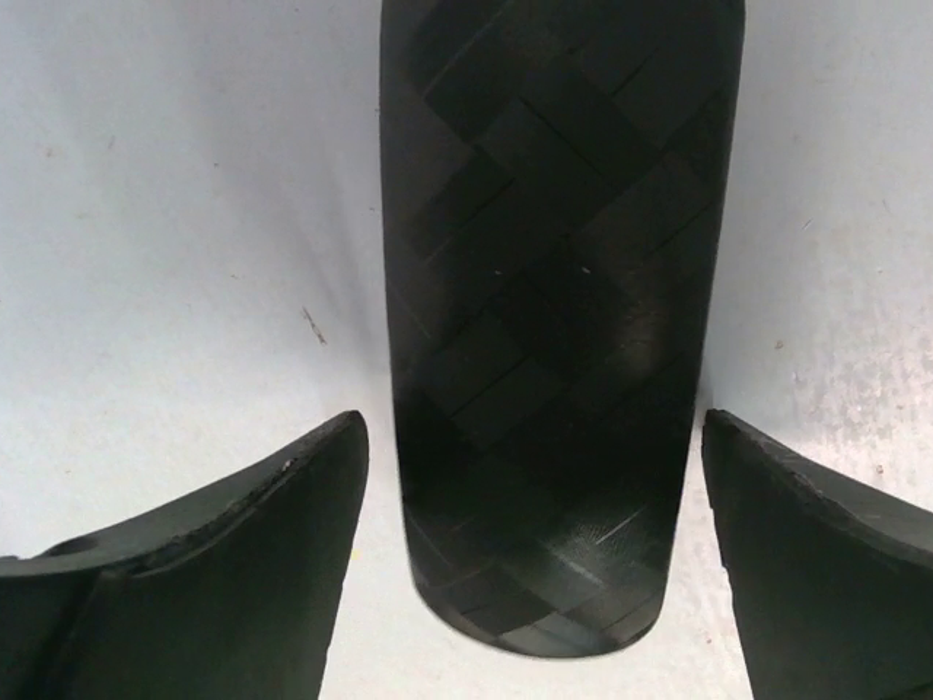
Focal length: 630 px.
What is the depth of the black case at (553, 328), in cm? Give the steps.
Physical size ≈ 6.0 cm
Endpoints: (388, 328), (704, 328)
Size in pixels = 704 − 388 = 316 px
Depth = focal length × physical size ÷ size in pixels = 630 × 6.0 ÷ 316 = 12.0 cm
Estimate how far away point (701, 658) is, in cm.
18.2
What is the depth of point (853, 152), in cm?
12.5
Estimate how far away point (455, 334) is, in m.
0.115
